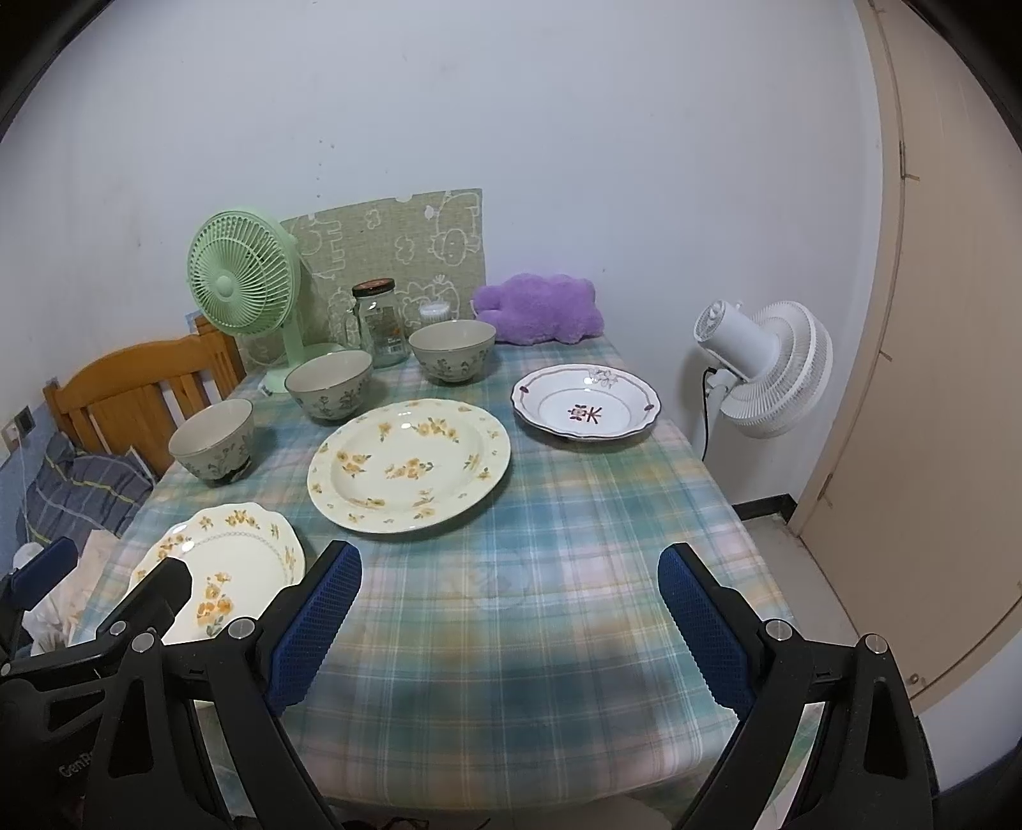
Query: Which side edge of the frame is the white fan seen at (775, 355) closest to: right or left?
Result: Right.
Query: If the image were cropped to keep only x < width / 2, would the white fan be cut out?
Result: Yes.
